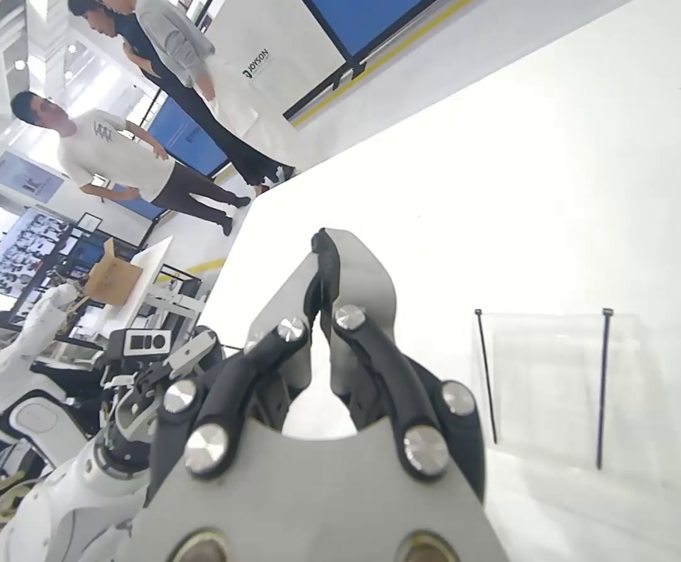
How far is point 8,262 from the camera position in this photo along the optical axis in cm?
312.4

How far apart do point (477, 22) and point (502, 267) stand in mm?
1918

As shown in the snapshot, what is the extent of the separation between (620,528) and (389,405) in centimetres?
21.6

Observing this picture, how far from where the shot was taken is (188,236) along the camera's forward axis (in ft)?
10.356

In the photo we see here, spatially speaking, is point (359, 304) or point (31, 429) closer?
point (359, 304)

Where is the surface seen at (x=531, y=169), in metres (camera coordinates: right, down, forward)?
(0.201, -0.119, 0.299)

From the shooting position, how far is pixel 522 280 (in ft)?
0.872

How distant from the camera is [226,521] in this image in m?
0.052

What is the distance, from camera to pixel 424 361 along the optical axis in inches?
11.56

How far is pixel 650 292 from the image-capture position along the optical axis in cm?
21.0

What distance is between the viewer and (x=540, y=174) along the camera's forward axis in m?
0.291

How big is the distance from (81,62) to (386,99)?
483.1cm

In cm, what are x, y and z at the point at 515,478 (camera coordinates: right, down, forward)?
(12.3, 13.6, 21.9)

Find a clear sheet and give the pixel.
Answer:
(555, 378)

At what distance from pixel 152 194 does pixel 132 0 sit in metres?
1.122

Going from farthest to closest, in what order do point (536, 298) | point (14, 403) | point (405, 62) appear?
point (405, 62) > point (14, 403) > point (536, 298)

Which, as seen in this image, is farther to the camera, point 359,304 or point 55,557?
point 55,557

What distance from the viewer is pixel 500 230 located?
29.6 cm
